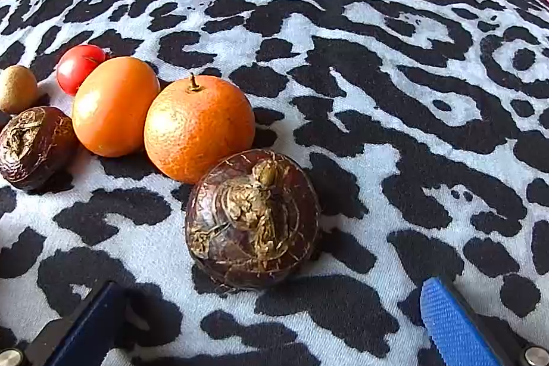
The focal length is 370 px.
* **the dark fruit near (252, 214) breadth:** 4.0 cm
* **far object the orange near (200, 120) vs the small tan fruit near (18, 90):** The small tan fruit
